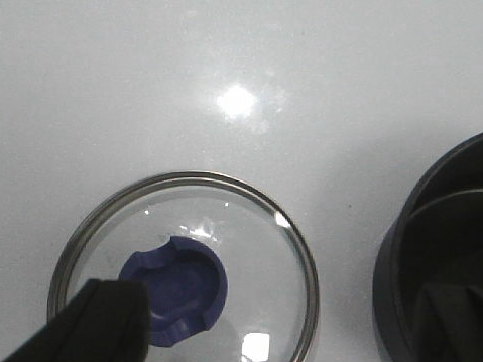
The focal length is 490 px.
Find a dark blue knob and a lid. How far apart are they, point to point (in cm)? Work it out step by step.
Dark blue knob: at (182, 273), depth ~ 28.5 cm
Lid: at (220, 339), depth ~ 32.3 cm
Difference across the image ~ 5.1 cm
Depth difference = 32.3 - 28.5 = 3.8 cm
Total distance = sqrt(difference across the image**2 + depth difference**2) = sqrt(5.1**2 + 3.8**2) = 6.4 cm
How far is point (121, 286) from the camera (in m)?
0.104
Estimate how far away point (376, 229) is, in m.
0.342
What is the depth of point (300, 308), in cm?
32.8
